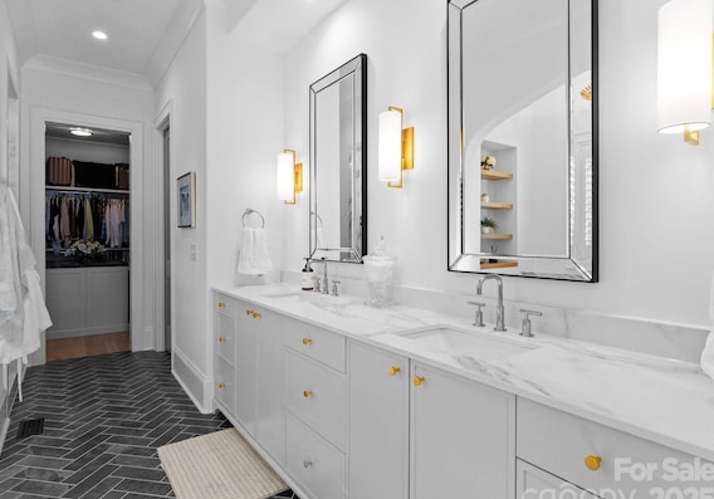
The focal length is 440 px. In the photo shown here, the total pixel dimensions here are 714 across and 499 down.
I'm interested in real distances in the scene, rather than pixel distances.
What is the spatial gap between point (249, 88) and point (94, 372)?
9.65 ft

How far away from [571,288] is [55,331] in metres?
5.74

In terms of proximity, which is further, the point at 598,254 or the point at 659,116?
the point at 598,254

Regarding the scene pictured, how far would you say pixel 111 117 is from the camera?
4611 millimetres

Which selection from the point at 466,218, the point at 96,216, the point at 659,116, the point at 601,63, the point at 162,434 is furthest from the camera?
the point at 96,216

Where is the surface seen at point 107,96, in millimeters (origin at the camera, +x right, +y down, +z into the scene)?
(-2678, -1644, 4602)

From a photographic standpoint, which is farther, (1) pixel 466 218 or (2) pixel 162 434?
(2) pixel 162 434

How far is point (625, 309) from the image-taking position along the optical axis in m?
1.48

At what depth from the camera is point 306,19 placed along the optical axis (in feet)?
9.88

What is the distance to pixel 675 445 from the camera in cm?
82

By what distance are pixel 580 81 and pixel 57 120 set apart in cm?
480

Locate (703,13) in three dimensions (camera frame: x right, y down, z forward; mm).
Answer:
(927, -633, 1207)

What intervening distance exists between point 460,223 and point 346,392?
0.91m

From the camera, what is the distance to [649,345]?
1405 millimetres

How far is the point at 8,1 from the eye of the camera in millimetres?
3093

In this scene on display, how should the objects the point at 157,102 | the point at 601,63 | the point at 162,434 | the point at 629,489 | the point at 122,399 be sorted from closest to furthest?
the point at 629,489 < the point at 601,63 < the point at 162,434 < the point at 122,399 < the point at 157,102

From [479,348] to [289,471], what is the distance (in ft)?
3.69

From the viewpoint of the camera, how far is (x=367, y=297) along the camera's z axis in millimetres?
2611

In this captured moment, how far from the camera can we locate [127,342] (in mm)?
5093

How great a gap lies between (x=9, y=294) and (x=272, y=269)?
1.61m

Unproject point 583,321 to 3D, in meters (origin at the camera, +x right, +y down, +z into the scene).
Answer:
(0.80, 0.25, 1.57)

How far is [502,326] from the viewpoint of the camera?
1.71 m

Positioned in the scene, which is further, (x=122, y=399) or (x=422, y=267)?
(x=122, y=399)
